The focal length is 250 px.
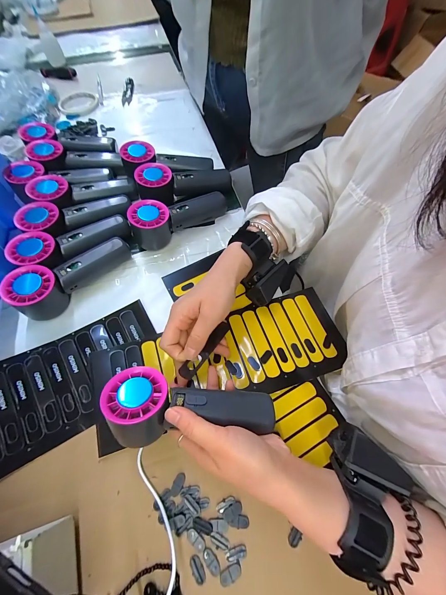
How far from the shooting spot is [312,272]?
0.363 metres

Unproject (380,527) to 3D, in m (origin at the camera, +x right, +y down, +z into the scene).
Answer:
(0.115, 0.168, 0.180)

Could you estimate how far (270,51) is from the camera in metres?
0.361

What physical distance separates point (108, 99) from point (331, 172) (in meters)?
0.572

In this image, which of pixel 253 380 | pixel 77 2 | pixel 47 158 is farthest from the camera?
pixel 77 2

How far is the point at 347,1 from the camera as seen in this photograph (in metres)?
0.344

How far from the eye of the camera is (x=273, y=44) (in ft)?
1.163

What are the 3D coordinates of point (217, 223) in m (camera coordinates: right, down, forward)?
(-0.009, -0.122, 0.407)

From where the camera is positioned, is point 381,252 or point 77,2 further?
point 77,2

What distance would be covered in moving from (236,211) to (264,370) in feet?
0.882

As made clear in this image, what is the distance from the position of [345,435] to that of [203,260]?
0.890ft

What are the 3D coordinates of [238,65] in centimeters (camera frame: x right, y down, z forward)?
(2.6, -38.4, 40.7)

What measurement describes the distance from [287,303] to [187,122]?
0.456 meters

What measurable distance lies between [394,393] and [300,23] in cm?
47.6

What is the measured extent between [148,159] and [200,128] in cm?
18.6

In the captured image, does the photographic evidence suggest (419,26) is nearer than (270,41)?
No

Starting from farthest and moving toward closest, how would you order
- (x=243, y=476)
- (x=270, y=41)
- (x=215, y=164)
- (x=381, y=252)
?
(x=215, y=164), (x=270, y=41), (x=381, y=252), (x=243, y=476)

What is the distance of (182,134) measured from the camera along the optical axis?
51.7cm

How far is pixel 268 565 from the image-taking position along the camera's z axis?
0.291 m

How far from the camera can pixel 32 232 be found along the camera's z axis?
0.332 m

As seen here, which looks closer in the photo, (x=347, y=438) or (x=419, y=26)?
(x=347, y=438)

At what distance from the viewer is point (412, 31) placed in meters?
1.556

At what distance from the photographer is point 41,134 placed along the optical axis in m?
0.442
